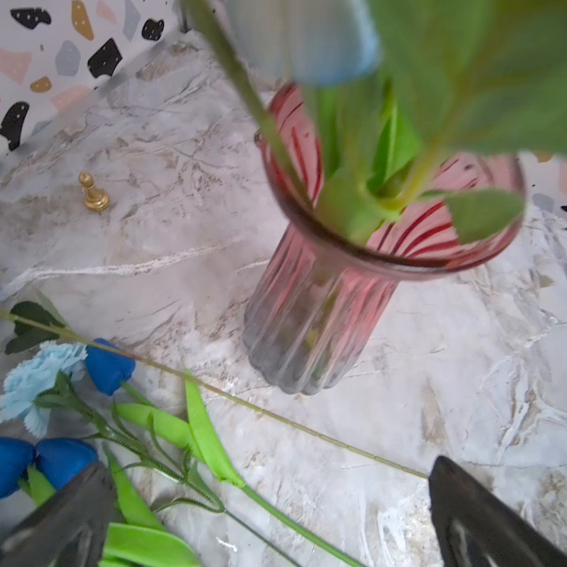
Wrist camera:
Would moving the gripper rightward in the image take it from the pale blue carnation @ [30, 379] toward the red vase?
yes
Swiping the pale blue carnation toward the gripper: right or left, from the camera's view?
right
